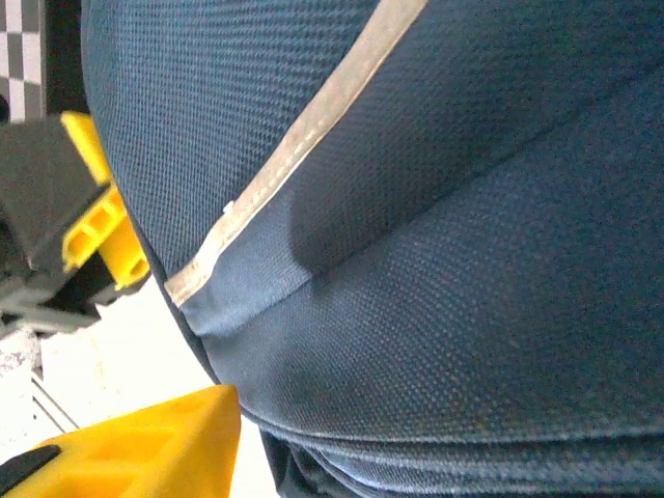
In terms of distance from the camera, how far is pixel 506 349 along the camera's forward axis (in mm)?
63

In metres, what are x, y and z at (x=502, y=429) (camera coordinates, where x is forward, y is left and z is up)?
(0.062, -0.026, -0.028)

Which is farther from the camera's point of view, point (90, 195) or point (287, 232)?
point (90, 195)

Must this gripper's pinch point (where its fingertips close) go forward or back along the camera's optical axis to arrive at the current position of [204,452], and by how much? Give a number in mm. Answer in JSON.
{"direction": "back", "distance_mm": 22}

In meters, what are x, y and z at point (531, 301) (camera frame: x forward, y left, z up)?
(0.062, -0.031, -0.008)

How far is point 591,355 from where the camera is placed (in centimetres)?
5.6

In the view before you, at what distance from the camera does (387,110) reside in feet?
0.241

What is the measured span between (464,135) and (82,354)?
515 millimetres

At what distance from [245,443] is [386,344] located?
255mm

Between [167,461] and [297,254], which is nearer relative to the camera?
[167,461]

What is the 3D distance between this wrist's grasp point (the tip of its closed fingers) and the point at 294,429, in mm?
13

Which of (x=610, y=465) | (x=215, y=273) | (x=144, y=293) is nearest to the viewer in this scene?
(x=610, y=465)

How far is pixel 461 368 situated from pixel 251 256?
0.058m

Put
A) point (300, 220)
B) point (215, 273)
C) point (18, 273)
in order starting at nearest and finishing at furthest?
point (300, 220) → point (215, 273) → point (18, 273)

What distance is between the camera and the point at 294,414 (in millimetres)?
96

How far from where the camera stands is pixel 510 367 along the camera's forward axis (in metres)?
0.063

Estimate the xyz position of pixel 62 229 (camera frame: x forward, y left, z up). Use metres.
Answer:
(0.143, 0.096, 0.007)

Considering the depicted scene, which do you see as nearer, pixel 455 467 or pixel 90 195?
pixel 455 467

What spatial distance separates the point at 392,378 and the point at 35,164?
150 mm

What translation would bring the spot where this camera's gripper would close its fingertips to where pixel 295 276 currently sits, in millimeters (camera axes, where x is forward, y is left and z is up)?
(4, 10, 29)

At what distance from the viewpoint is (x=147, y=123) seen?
0.374 feet

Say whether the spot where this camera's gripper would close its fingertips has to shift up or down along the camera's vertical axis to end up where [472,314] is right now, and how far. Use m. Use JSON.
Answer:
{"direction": "up", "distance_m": 0.024}

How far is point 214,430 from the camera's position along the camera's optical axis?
76mm

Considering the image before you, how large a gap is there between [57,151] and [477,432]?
0.165 m

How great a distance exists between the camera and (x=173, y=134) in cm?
11.0

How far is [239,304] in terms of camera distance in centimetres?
11.1
